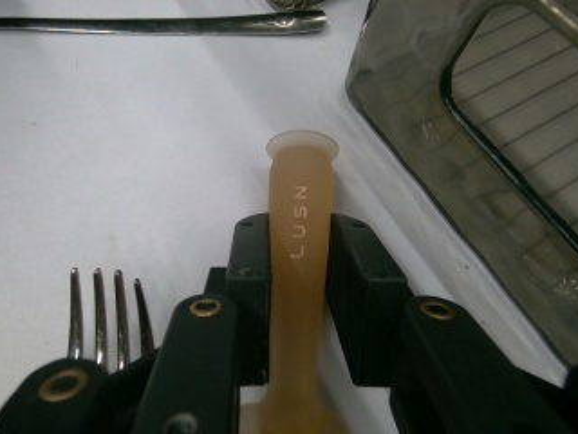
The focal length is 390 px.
Prompt: How far apart are the point at (419, 113) and the point at (47, 277) in real space, point to point? Report lengths in cm. Digits only.
Response: 11.2

Prompt: Tell me if the point at (268, 109) is beyond 17 centimetres from the camera. Yes or no?
Response: No.

Prompt: What's the camera's distance to the point at (421, 138)? Report lengths in cm. Digits only.
Response: 11.2

Prompt: How far is the point at (419, 113) from me, looking through this camera? Report lengths in cm. Digits only.
Response: 10.8

Prompt: How far is it from the point at (268, 340) over to the point at (421, 138)? Report lengths in cm. Digits only.
Response: 7.2

